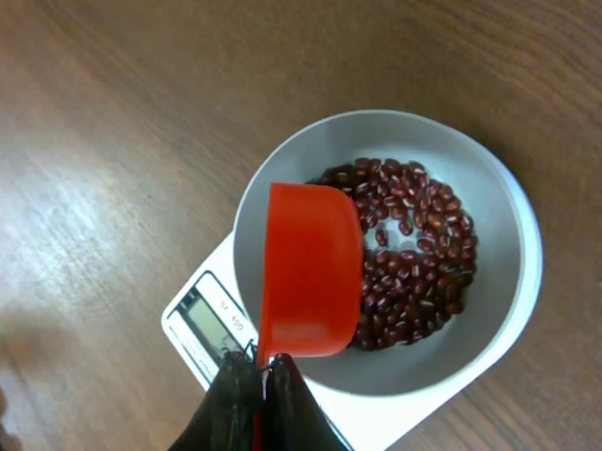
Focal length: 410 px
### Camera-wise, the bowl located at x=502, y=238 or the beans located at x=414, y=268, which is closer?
bowl

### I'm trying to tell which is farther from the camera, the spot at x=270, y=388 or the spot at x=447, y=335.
spot at x=447, y=335

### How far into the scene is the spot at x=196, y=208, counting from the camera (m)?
0.300

